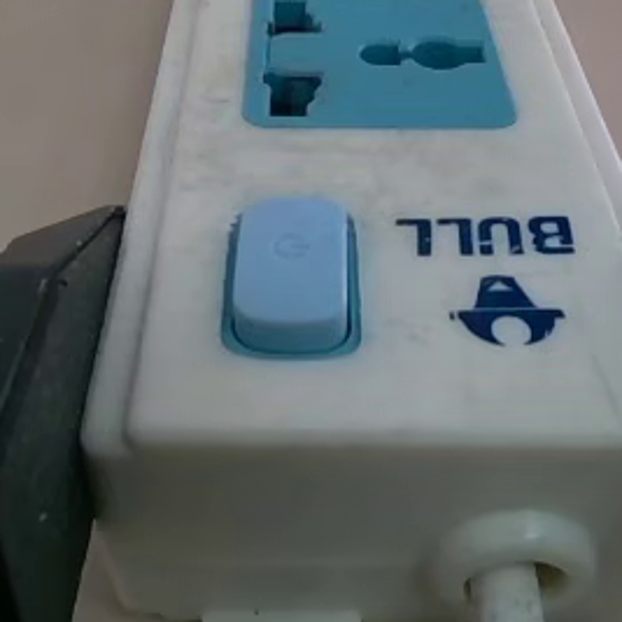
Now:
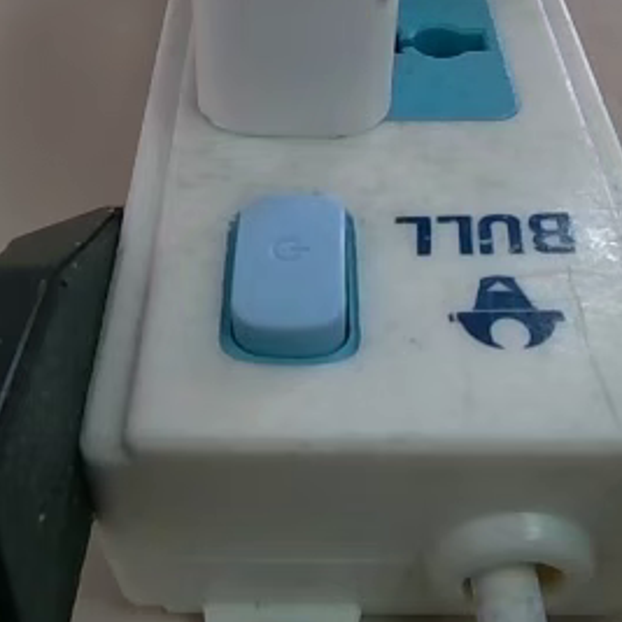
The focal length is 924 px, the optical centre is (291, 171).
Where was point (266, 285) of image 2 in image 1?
moved
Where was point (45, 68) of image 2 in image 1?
hidden
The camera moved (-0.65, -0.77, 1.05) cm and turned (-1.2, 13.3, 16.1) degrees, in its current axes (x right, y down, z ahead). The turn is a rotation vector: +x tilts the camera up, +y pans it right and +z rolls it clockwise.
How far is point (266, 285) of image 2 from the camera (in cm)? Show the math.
In image 1: it moved, so can't triangulate
Depth by eye ≈ 8.7 cm
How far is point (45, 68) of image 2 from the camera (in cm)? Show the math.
In image 1: hidden, so can't triangulate
Depth by eye ≈ 17.0 cm
